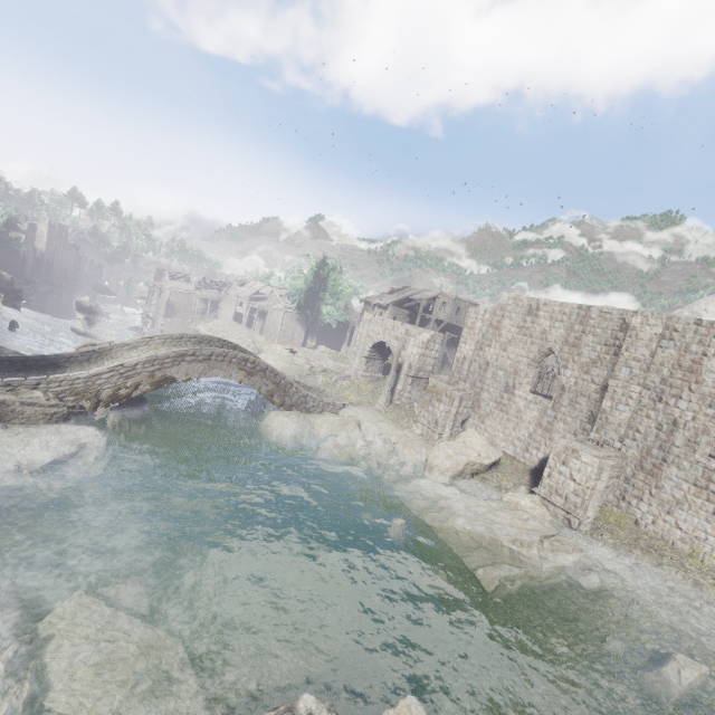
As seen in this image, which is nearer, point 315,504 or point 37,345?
point 315,504

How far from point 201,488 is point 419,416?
47.8 ft

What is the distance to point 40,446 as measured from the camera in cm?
1345

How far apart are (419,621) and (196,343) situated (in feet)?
62.4

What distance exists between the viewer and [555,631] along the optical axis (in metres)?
11.2

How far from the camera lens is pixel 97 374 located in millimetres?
16766

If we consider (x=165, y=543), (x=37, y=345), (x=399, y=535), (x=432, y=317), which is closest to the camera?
(x=165, y=543)

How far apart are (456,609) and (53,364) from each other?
71.4 ft

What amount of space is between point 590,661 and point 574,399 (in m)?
12.3

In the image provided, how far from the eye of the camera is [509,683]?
31.5 feet

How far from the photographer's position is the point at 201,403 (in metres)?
24.6

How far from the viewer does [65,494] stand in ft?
41.4

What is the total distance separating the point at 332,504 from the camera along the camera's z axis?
16328 mm

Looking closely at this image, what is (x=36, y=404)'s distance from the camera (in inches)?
582

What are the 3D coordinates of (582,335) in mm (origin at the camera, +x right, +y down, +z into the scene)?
(12348, -1195, 19609)

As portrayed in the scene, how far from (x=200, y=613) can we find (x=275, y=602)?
2090mm

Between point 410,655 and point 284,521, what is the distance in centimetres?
667

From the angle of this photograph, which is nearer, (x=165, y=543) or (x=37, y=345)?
(x=165, y=543)

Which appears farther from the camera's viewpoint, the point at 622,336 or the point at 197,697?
the point at 622,336

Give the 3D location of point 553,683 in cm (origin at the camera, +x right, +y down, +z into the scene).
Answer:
(535, 888, 975)

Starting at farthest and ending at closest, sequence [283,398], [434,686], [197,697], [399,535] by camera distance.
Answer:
[283,398], [399,535], [434,686], [197,697]

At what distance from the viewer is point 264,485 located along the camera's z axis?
16.8 metres

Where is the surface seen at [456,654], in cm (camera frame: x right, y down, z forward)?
(282, 845, 1018)
